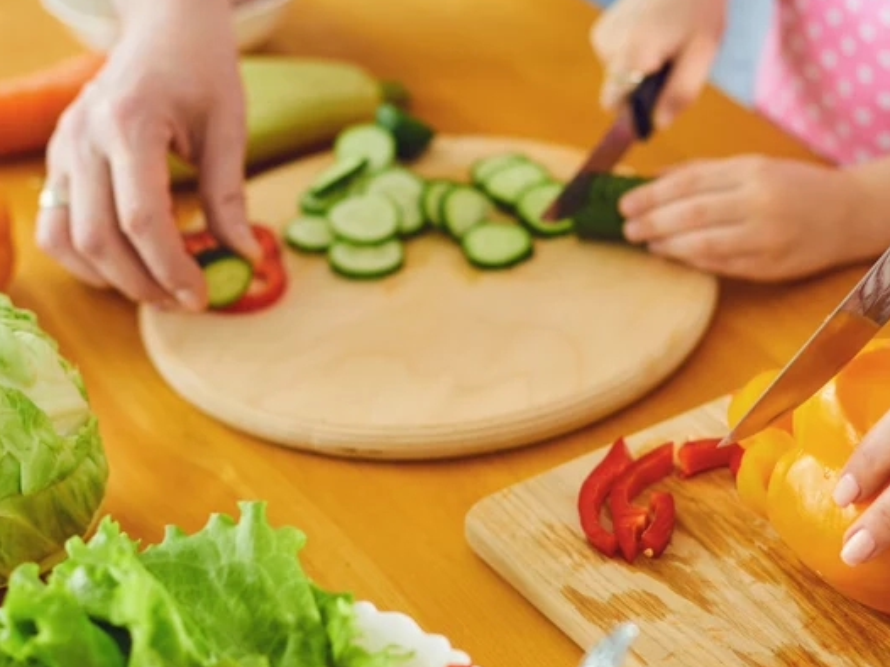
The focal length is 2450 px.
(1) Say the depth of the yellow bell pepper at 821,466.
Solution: around 0.880 m
